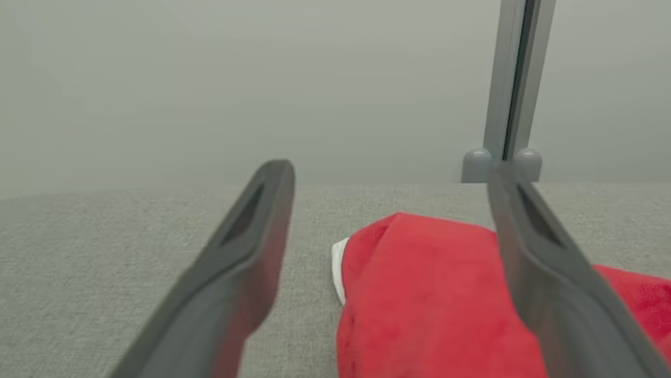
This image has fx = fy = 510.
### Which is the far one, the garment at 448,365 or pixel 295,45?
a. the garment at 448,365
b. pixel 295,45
b. pixel 295,45

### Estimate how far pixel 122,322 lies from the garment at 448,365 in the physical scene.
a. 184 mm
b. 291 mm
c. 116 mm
a. 184 mm

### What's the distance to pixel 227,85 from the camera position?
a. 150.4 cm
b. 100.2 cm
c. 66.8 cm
c. 66.8 cm

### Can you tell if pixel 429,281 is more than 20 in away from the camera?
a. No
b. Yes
a. No

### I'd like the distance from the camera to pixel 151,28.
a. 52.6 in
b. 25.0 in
b. 25.0 in

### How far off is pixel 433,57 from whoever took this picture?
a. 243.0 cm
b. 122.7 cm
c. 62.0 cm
c. 62.0 cm

